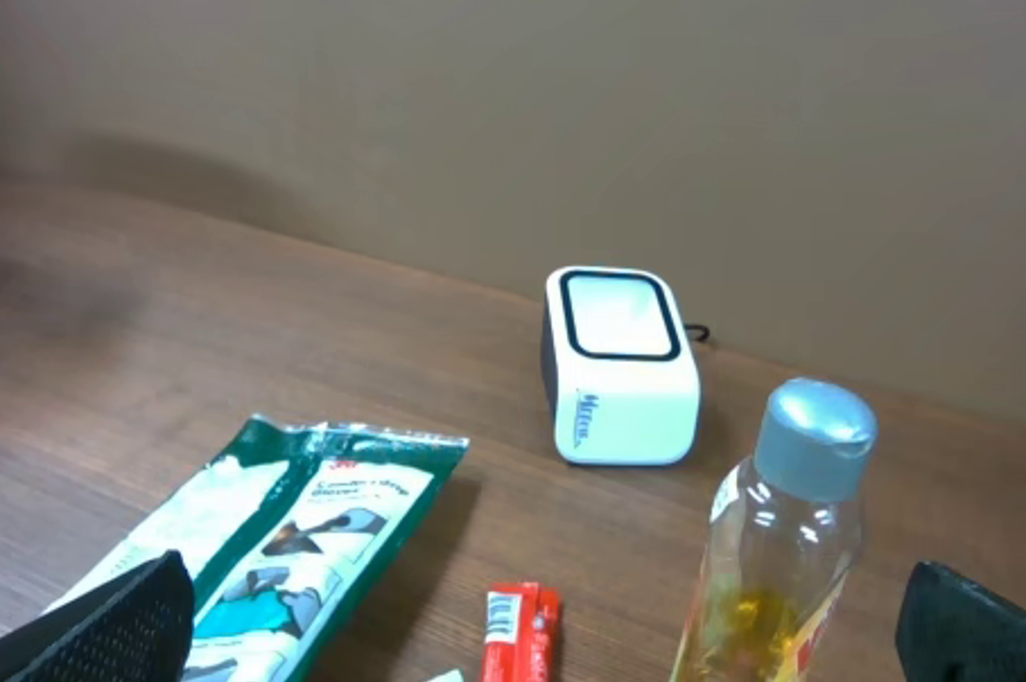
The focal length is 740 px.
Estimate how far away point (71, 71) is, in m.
0.81
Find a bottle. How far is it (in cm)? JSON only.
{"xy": [783, 552], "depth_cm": 20.8}
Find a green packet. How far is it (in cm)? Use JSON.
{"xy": [290, 522], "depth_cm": 34.1}
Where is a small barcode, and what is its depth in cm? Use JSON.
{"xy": [505, 601], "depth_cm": 32.9}
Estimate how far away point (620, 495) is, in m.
0.43
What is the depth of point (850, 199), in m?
0.56
